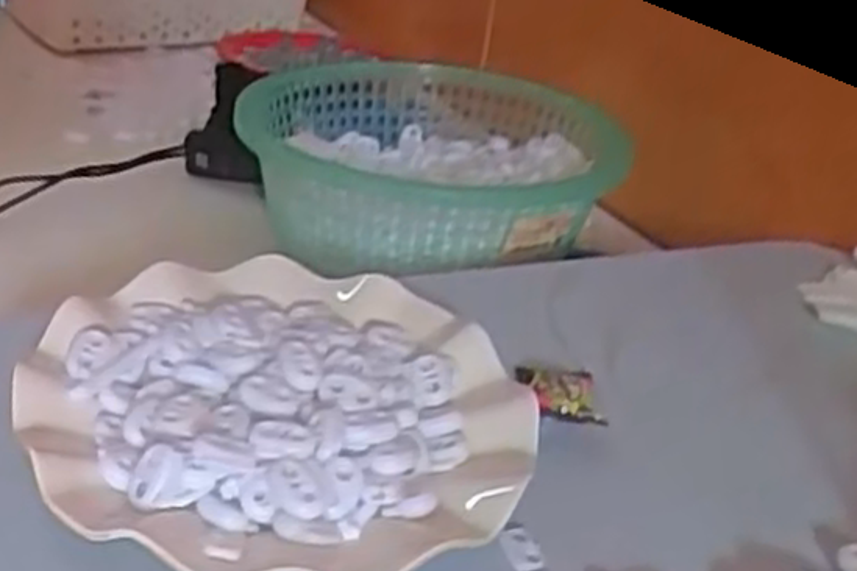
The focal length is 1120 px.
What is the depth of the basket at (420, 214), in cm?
67.3
